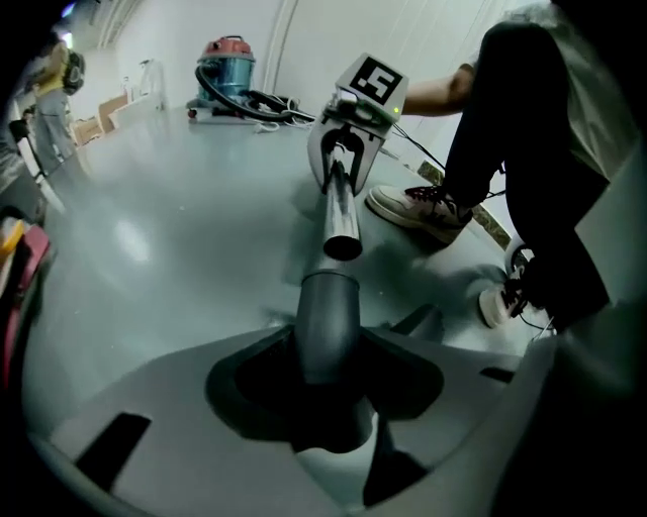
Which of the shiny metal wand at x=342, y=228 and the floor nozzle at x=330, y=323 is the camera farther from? Looks like the shiny metal wand.
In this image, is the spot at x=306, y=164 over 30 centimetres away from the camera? yes
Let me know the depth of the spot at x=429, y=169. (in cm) 71.3 centimetres, roughly.
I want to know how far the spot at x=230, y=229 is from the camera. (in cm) Looks like 19.9 centimetres.
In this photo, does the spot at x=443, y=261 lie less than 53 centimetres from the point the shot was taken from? yes
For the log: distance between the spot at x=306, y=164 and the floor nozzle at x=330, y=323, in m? About 0.427 metres, straight-line.
